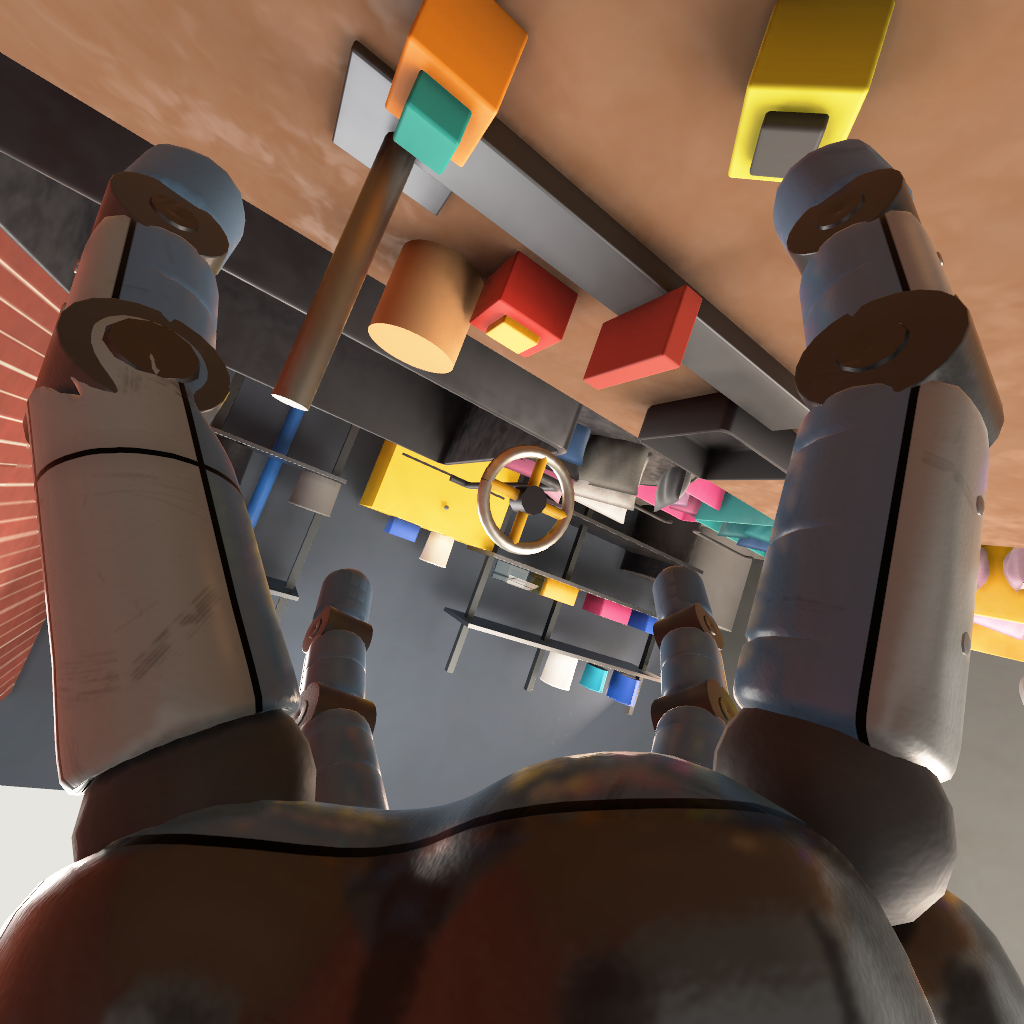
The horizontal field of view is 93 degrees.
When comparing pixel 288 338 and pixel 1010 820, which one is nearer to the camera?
pixel 288 338

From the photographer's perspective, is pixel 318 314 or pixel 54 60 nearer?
pixel 318 314

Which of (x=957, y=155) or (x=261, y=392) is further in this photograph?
(x=261, y=392)

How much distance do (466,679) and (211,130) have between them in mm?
3919

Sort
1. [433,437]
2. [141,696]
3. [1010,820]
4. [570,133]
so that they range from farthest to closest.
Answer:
1. [1010,820]
2. [433,437]
3. [570,133]
4. [141,696]

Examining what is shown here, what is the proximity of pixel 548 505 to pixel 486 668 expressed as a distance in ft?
12.054

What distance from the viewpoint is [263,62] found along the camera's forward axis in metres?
0.326

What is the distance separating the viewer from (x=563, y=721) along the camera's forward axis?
4.416m

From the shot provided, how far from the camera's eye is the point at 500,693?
4095mm

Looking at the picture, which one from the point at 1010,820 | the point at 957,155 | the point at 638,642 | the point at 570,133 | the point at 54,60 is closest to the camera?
the point at 957,155

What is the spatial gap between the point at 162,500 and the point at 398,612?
3.771m

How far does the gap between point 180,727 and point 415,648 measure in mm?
3897

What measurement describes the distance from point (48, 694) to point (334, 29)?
376.8cm

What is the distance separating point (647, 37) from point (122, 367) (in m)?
0.301

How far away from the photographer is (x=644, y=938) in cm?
2.4

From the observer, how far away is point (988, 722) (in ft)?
10.834

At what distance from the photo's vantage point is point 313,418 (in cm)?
330.1

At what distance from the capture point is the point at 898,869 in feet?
0.121

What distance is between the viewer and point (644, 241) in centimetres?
36.1

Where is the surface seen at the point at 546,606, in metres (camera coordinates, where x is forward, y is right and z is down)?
(4.262, 0.306, 0.837)

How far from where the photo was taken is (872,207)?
0.071 meters

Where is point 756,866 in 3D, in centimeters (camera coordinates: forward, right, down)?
(2.6, 1.3, 1.9)

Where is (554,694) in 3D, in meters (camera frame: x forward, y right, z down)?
(4.353, 0.384, 1.651)
